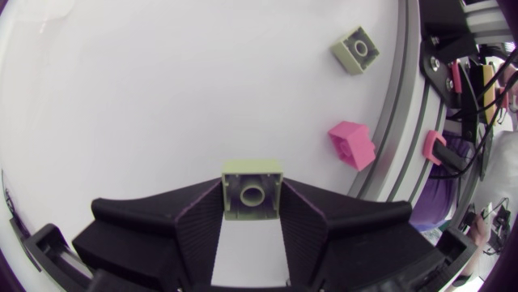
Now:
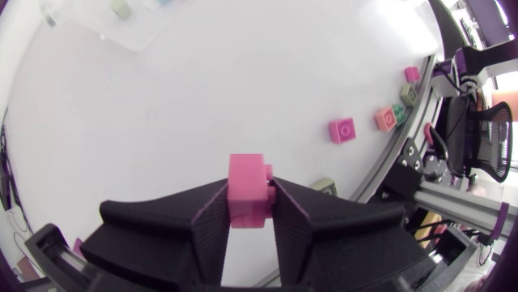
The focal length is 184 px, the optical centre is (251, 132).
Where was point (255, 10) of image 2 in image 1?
out of view
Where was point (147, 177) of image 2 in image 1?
[95, 133]
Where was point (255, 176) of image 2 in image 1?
moved
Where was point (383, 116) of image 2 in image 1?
out of view
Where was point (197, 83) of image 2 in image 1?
out of view
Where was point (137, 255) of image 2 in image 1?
on the gripper
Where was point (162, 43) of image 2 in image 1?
out of view
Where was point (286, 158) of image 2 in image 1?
[269, 14]
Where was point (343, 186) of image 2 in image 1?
[376, 45]
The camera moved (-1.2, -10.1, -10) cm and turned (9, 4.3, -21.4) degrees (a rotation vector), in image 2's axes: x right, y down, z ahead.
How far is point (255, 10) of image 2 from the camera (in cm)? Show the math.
Same point in image 1: out of view, so can't triangulate
Depth by eye ≈ 23.6 cm
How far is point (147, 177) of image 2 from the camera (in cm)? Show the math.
Same point in image 1: (95, 133)
Lens distortion: too large to triangulate
Depth by eye ≈ 22.5 cm
